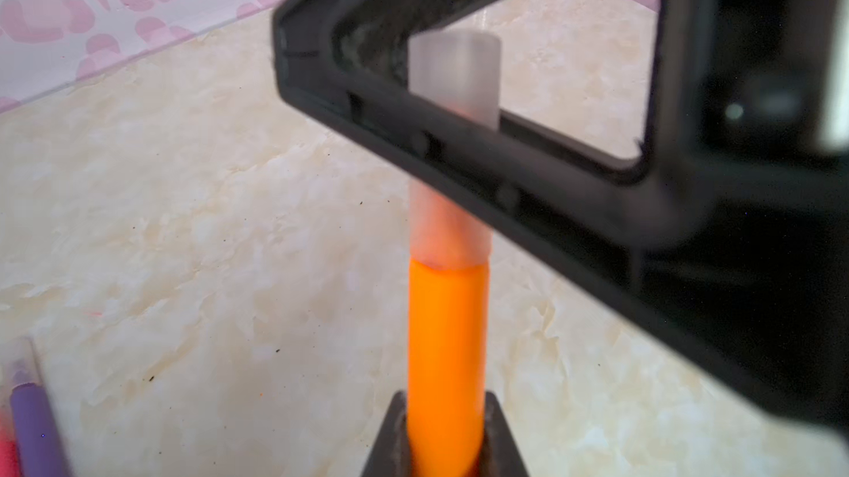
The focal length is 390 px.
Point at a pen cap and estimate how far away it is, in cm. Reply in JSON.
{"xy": [16, 350], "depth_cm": 27.1}
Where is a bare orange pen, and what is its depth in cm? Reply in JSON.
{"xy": [454, 58], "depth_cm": 6.3}
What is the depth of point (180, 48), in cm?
46.9
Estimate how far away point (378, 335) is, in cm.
28.3
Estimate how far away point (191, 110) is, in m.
0.411
